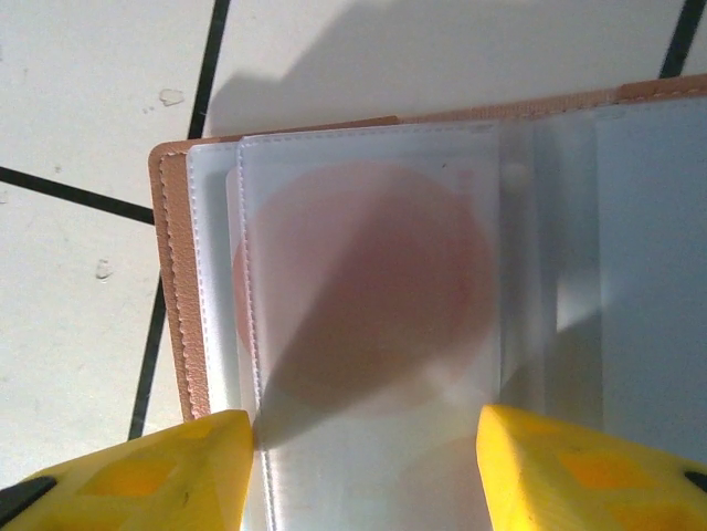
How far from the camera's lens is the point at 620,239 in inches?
3.42

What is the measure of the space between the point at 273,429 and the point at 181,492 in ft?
0.122

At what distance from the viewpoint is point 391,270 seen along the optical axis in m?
0.086

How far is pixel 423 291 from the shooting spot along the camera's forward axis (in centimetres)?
8.6

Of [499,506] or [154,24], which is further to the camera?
[154,24]

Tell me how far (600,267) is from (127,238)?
0.368 ft

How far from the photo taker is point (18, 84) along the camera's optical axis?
11.4 centimetres

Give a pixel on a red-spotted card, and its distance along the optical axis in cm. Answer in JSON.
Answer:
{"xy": [365, 288], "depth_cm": 8.7}

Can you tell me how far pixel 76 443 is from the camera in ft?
0.399

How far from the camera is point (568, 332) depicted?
92 millimetres

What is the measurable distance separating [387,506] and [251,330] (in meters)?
0.050

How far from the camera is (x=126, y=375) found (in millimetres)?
117

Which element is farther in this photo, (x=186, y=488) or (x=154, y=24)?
(x=154, y=24)

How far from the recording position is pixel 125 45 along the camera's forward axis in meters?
0.108

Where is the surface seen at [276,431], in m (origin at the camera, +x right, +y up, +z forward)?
(-0.017, -0.036, 0.097)

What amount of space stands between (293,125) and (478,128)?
0.143 ft

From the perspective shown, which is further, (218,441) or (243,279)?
(243,279)

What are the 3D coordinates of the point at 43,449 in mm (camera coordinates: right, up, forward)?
(-89, -51, 124)

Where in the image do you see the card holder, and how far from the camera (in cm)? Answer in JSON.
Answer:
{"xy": [177, 277], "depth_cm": 10.9}
